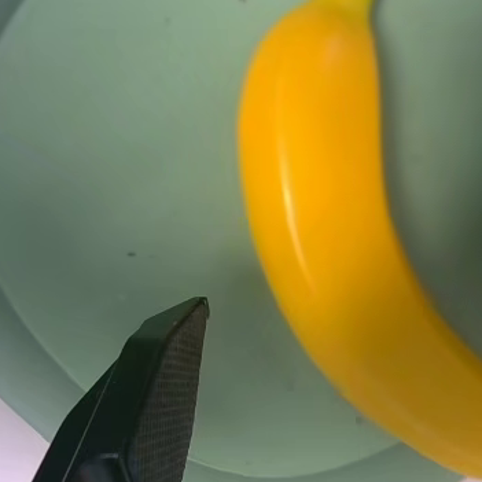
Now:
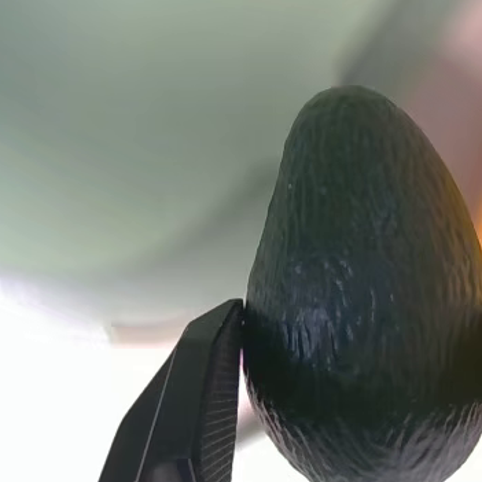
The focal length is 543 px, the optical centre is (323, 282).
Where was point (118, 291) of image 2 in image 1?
out of view
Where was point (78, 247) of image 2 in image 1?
[223, 447]
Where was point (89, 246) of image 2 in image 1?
[236, 448]
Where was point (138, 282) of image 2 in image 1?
out of view
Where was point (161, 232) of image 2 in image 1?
[314, 450]
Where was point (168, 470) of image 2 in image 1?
on the gripper
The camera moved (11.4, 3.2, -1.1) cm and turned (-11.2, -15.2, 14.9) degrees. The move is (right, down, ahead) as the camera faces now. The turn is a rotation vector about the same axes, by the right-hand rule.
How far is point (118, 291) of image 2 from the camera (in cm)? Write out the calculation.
Match in image 1: out of view, so can't triangulate
Depth: about 20.2 cm
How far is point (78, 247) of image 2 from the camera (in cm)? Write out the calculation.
Match in image 1: (223, 447)
Lens distortion: small
Corrected for the turn = (223, 447) rotated by (11.2, 15.2, -14.9) degrees = (398, 337)
Parallax in x = 398 - 78 = 320 px
Pixels from centre = 398 - 323 = 75 px
Depth = (focal length * move right - pixels from centre * move ahead) / parallax = (543 * 11.4 - 75 * (-1.1)) / 320 = (6190.2 - (-82.5)) / 320 = 6272.7 / 320 = 19.6 cm
